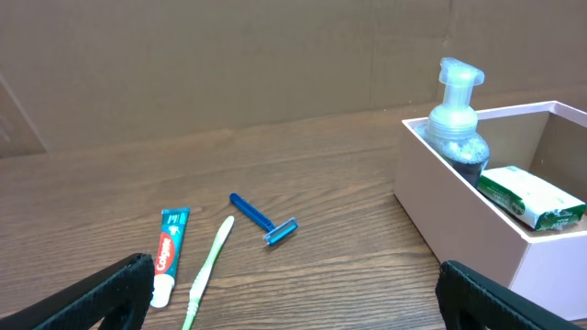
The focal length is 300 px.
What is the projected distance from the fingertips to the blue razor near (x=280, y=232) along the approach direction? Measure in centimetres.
18.9
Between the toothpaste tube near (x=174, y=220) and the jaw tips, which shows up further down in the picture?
the jaw tips
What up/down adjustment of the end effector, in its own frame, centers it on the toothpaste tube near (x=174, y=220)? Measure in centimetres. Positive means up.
-14.5
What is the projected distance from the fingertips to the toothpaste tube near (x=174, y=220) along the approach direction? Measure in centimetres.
22.3
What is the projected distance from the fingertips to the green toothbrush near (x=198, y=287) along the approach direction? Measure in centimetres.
13.3
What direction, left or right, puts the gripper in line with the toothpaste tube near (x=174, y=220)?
left
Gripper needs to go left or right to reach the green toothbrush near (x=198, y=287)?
left
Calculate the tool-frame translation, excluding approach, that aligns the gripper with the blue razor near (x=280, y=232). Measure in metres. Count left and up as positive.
[0.015, -0.136]
